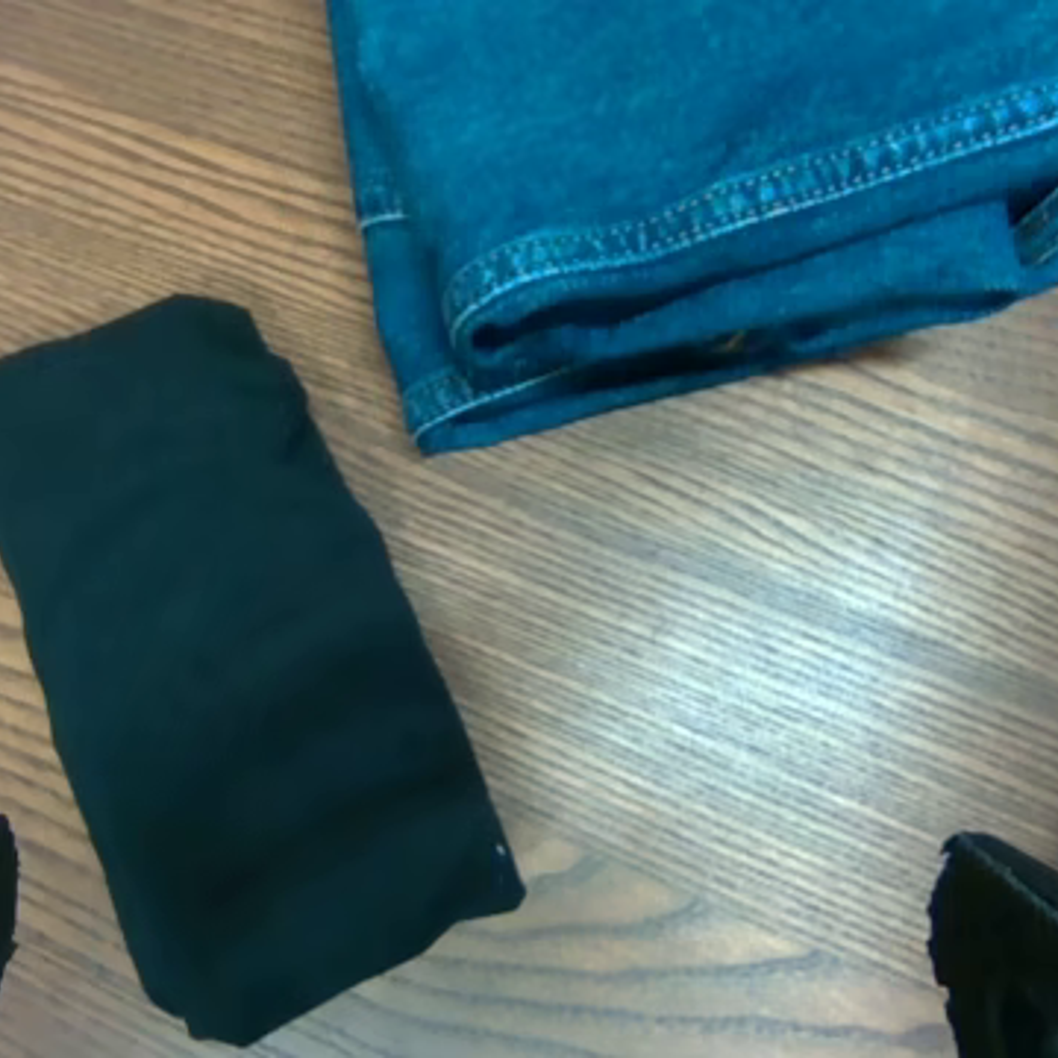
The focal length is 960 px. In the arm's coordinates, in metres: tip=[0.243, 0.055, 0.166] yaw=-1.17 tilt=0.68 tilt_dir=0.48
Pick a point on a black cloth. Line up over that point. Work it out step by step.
Black cloth: at (263, 736)
Spot straight below the gripper: (505, 790)
Offset right in the picture ≈ -0.060 m
Offset up in the picture ≈ 0.013 m
Picture right, in the arm's axes = (cos(yaw), sin(yaw)) = (cos(-1.17), sin(-1.17)) = (0.390, -0.921)
Picture up, in the arm's axes = (-sin(yaw), cos(yaw)) = (0.921, 0.390)
Move = offset right × picture right + offset up × picture up = -0.060 × (0.390, -0.921) + 0.013 × (0.921, 0.390) = (-0.011, 0.060) m
New position = tip + move = (0.243, 0.055) + (-0.011, 0.060) = (0.232, 0.115) m
Length of the move = √((-0.011)² + 0.060²) = 0.061 m
Lined up to begin with (within 0.02 m)? 0.061 ≥ 0.02, so no
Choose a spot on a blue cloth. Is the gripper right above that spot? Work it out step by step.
Blue cloth: at (697, 189)
Spot straight below the gripper: (505, 790)
Offset right in the picture ≈ 0.046 m
Offset up in the picture ≈ 0.139 m
Picture right, in the arm's axes = (cos(yaw), sin(yaw)) = (cos(-1.17), sin(-1.17)) = (0.390, -0.921)
Picture up, in the arm's axes = (-sin(yaw), cos(yaw)) = (0.921, 0.390)
Move = offset right × picture right + offset up × picture up = 0.046 × (0.390, -0.921) + 0.139 × (0.921, 0.390) = (0.146, 0.012) m
New position = tip + move = (0.243, 0.055) + (0.146, 0.012) = (0.389, 0.067) m
Length of the move = √(0.146² + 0.012²) = 0.146 m
Lined up (within 0.02 m)? 0.146 ≥ 0.02, so no
